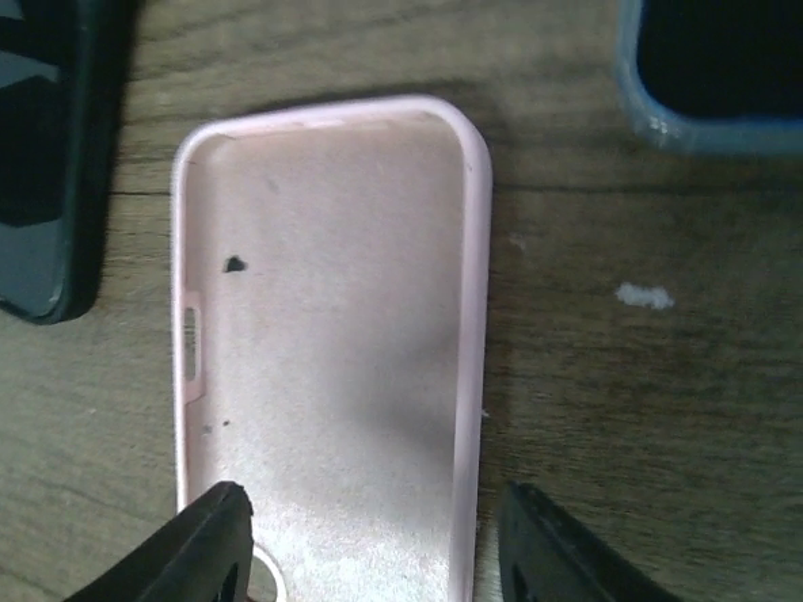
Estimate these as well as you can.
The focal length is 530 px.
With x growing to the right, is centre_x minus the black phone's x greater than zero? yes
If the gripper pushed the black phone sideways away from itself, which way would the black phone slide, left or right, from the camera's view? left
